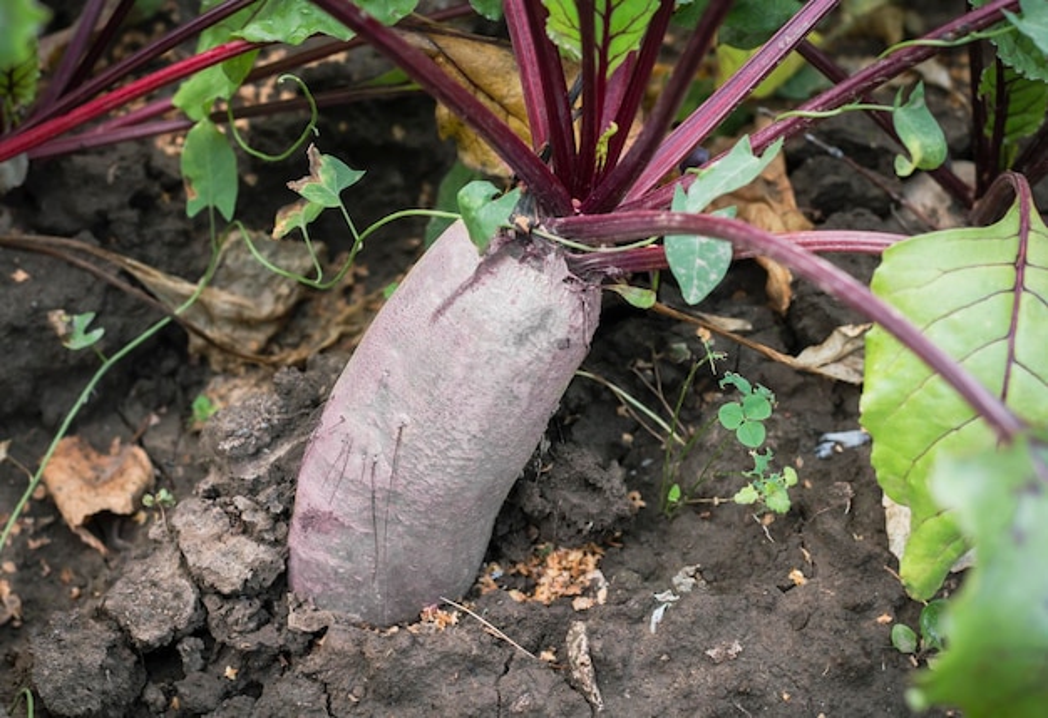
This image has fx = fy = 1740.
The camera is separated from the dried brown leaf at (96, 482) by 30.2 inches.
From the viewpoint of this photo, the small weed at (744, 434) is 25.9 inches away.
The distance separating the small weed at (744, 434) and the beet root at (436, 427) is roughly 4.6 inches.
